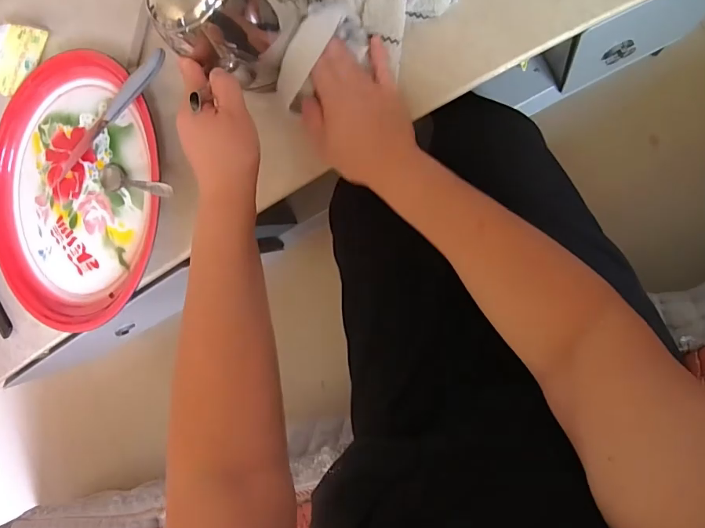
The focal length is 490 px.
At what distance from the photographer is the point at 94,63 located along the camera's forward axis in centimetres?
50.4

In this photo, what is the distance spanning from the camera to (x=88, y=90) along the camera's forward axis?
0.56 meters

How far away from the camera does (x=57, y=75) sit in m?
0.53

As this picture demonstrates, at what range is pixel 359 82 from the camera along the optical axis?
1.317 feet

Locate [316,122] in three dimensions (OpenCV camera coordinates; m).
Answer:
(-0.029, -0.124, 0.410)

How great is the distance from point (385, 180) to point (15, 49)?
0.60 m

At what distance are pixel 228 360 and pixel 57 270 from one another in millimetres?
470

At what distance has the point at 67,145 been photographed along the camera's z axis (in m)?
0.57

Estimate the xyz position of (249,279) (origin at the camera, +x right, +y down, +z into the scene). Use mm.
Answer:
(-73, 11, 338)

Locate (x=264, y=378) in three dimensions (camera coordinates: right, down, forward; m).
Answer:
(-0.060, 0.079, 0.323)

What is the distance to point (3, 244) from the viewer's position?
60.6 centimetres

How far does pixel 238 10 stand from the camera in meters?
0.42

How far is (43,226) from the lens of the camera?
613 mm

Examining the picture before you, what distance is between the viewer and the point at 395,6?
0.40m
